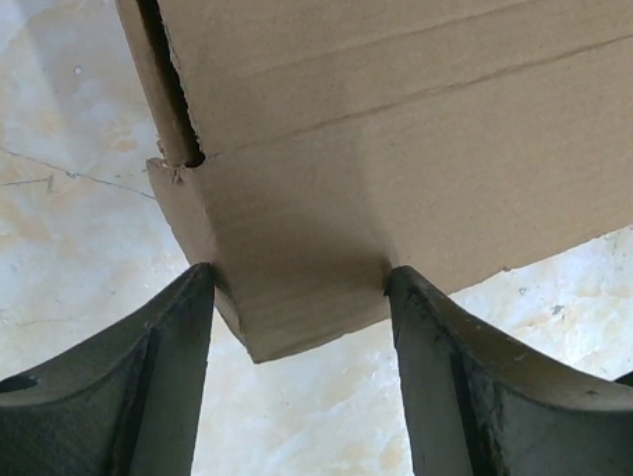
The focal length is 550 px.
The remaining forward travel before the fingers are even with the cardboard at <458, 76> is 4 cm.
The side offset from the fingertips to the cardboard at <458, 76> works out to 4 cm right.
